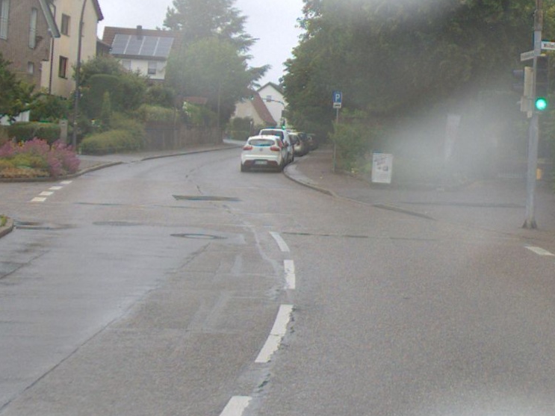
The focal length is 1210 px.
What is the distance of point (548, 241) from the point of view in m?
21.2

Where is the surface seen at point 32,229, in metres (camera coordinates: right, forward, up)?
(-3.71, 19.11, -0.30)

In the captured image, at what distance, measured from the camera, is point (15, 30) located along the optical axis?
69.9m

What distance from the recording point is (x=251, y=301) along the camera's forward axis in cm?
1192

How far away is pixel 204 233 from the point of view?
19.4 metres

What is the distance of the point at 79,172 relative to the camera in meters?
41.1

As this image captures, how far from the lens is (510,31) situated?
4477 centimetres

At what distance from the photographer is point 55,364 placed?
8.63m

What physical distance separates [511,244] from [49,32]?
2287 inches

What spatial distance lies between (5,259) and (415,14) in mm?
31599

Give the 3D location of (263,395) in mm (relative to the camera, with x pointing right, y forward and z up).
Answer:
(-82, 7610, -1102)

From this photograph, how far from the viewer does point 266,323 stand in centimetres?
1039

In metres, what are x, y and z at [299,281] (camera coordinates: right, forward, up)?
(0.24, 13.36, -0.77)

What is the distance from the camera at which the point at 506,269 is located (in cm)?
1574
